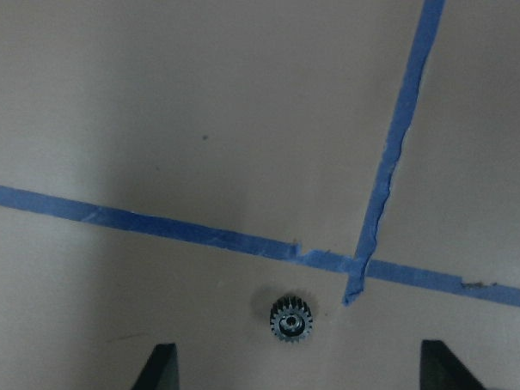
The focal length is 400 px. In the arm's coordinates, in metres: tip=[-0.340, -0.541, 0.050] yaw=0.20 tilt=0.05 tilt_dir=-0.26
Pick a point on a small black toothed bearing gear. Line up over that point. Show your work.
Small black toothed bearing gear: at (290, 313)
Where the gripper would land: (287, 310)
Gap right in the picture ≈ 0.002 m
Gap up in the picture ≈ -0.002 m
Picture right, in the arm's axes = (cos(yaw), sin(yaw)) = (cos(0.20), sin(0.20)) = (0.980, 0.199)
Picture up, in the arm's axes = (-sin(yaw), cos(yaw)) = (-0.199, 0.980)
Move = gap right × picture right + gap up × picture up = 0.002 × (0.980, 0.199) + (-0.002) × (-0.199, 0.980) = (0.002, -0.002) m
Goal = tip + move = (-0.340, -0.541) + (0.002, -0.002) = (-0.338, -0.543) m
Distance to move = √(0.002² + (-0.002)²) = 0.003 m
Lined up before moving (within 0.02 m)? 0.003 < 0.02, so yes
